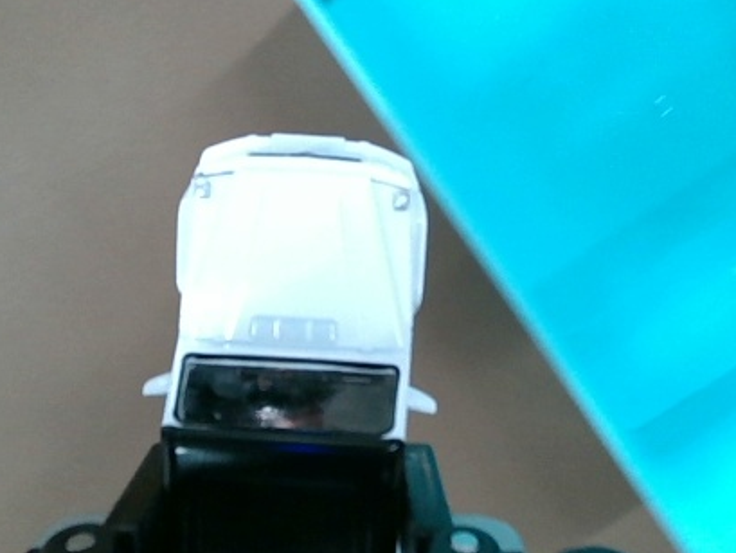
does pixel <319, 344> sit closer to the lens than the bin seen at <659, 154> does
Yes
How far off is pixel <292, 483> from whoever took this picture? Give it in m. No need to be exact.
0.13 metres
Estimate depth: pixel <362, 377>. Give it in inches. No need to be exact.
5 inches
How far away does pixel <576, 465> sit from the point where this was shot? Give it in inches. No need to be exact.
16 inches
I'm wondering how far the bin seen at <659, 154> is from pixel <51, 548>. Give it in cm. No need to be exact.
34 centimetres
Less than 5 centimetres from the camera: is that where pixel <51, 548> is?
No
